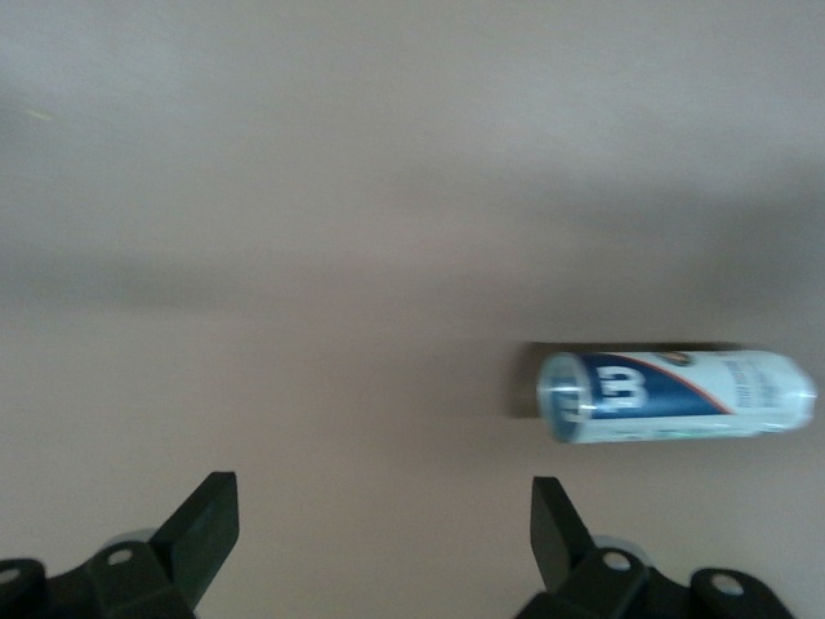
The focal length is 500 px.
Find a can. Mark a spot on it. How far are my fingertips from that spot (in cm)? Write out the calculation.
Where the fingertips would meet: pixel (385, 504), depth ≈ 16.4 cm
Can: pixel (677, 393), depth ≈ 35.8 cm
Forward = object depth - fingertip depth = 35.8 - 16.4 = 19.4 cm
Right of the fingertips ≈ 19.8 cm
Down from the fingertips ≈ -0.5 cm
Total distance = √(forward² + right² + down²) = √(19.4² + 19.8² + (-0.5)²) = 27.7 cm
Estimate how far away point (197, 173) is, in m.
0.342
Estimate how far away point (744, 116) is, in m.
0.387
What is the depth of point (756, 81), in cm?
37.9
